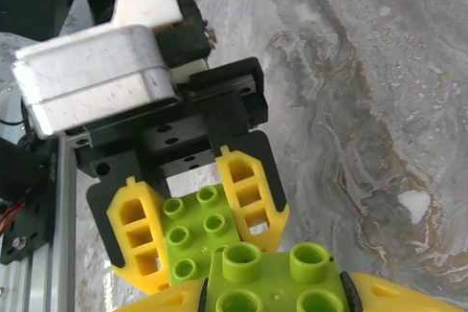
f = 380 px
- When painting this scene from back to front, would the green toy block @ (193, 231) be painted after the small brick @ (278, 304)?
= no
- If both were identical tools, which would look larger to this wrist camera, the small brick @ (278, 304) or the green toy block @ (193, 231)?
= the small brick
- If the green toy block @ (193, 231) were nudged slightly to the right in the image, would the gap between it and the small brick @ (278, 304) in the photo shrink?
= yes
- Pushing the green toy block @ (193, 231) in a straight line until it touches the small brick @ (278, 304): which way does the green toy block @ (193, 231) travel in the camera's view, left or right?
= right
